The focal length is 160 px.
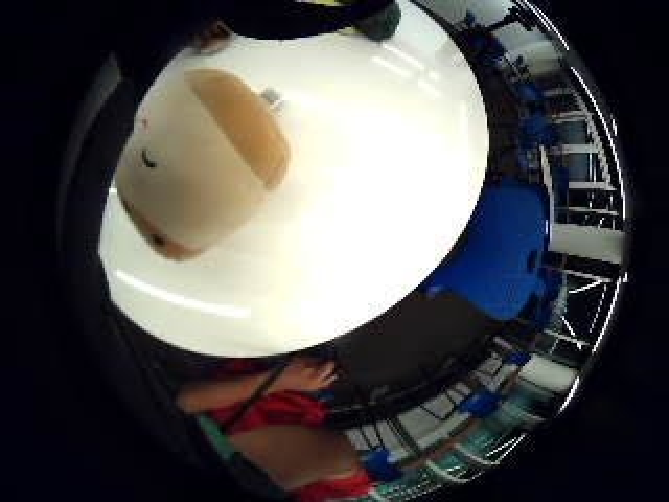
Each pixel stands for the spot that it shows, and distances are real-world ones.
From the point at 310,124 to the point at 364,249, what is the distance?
0.478 ft

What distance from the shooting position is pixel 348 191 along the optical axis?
15.7 cm

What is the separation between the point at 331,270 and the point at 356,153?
0.128 metres

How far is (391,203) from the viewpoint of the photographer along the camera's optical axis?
0.567 feet

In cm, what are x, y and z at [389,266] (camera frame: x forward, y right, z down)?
(18.5, 6.1, 3.0)

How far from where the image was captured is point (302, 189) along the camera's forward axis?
0.145 meters

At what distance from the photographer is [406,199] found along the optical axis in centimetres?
17.8

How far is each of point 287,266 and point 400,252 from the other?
0.131 meters

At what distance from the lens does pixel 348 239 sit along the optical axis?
163mm

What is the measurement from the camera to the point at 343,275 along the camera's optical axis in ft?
0.556

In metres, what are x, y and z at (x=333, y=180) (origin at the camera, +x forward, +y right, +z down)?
(0.152, -0.006, -0.061)

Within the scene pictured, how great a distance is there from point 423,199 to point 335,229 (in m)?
0.122

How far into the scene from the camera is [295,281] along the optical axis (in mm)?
156

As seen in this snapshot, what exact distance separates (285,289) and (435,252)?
0.671 ft

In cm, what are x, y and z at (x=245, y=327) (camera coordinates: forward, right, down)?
(15.0, -10.8, 9.9)

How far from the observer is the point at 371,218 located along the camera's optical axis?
0.168 meters

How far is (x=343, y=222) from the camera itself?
0.524ft

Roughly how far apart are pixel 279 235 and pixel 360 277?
9.9 centimetres
